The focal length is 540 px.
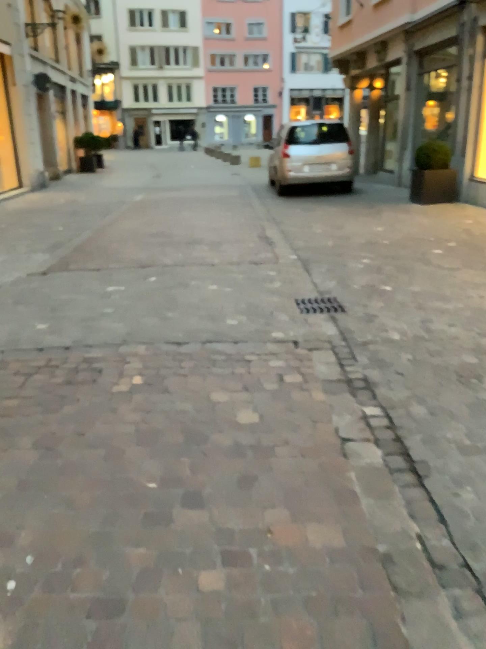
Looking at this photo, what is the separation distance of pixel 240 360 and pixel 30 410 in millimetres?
1228

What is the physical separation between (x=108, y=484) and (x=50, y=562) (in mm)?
427

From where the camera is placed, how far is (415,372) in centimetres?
309

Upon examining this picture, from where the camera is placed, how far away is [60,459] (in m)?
2.34

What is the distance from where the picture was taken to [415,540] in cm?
184

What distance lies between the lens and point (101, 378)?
3.13 metres

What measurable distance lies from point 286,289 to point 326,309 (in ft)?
2.13

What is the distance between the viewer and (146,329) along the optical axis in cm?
390

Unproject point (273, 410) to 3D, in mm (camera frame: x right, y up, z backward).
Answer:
(158, -467, -2721)

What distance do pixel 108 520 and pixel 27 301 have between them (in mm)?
3225

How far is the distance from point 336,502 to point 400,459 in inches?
16.0

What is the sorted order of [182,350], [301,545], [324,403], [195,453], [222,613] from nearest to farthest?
[222,613] → [301,545] → [195,453] → [324,403] → [182,350]

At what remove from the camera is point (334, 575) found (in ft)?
5.57

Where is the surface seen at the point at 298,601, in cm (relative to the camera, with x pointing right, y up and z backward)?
(17, -84, -160)

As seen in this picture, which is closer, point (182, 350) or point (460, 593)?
point (460, 593)

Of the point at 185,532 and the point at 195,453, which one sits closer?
the point at 185,532

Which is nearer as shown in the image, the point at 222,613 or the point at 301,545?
the point at 222,613

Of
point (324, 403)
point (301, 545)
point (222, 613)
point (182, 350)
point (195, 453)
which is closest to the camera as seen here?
point (222, 613)

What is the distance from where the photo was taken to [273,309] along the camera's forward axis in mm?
4293

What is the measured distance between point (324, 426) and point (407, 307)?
1.97 m

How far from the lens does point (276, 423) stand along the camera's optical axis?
2.60 metres

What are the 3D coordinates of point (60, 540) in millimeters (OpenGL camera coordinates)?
(-624, -765, -1869)

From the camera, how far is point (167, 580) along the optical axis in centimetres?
168
